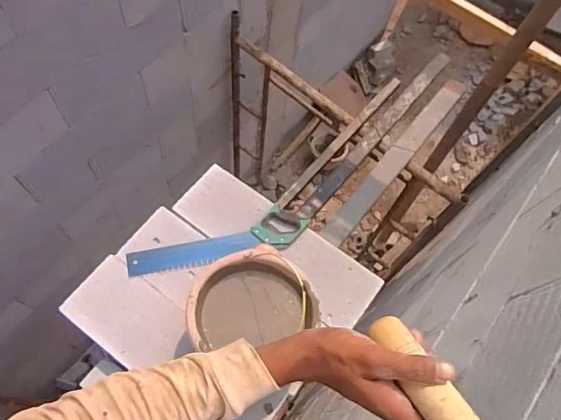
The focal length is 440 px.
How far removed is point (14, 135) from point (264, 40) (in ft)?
5.231

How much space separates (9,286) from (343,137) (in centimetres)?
153.3

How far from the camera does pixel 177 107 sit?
2183 millimetres

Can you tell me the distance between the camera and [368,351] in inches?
14.08

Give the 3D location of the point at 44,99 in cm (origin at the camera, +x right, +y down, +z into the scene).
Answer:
(-80.8, -37.6, 145.3)

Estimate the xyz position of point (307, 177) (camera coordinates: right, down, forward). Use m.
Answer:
(0.102, -0.125, 1.771)

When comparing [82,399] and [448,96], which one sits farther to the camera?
[448,96]

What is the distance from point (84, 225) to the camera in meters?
1.955

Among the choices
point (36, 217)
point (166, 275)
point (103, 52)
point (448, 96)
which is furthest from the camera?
point (448, 96)

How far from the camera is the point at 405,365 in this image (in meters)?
0.348

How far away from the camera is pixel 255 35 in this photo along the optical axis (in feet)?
8.140

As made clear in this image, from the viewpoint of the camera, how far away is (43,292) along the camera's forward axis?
1.830 m

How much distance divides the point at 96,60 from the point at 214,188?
67.5cm

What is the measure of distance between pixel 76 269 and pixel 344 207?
1278 mm

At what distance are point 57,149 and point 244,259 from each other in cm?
105.2

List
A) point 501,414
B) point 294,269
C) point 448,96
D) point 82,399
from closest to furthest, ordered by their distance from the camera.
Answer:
point 82,399 < point 501,414 < point 294,269 < point 448,96

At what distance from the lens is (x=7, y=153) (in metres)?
1.448

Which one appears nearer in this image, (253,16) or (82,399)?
(82,399)

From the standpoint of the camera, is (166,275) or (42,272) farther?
(42,272)

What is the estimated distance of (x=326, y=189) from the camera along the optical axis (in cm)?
176.3

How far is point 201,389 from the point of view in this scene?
38.4 centimetres

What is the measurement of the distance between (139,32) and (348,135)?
929 mm

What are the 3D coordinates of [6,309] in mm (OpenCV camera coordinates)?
(-1140, 414, 1691)
